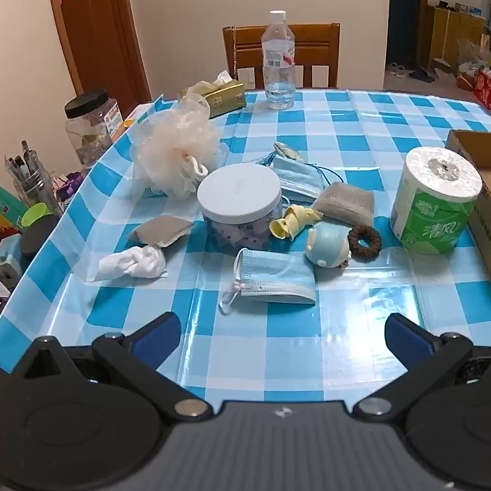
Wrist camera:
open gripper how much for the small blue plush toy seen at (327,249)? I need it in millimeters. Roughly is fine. 48
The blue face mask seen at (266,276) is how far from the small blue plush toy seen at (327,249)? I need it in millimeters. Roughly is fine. 71
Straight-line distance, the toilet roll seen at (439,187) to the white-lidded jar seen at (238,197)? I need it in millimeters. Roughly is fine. 221
